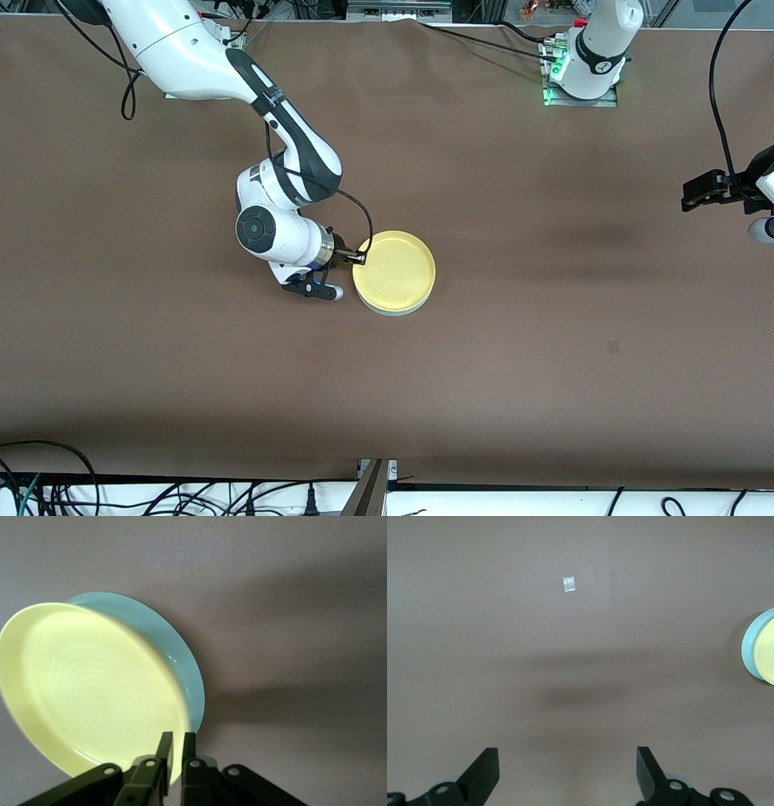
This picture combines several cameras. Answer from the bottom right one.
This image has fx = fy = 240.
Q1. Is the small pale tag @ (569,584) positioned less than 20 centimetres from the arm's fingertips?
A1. No

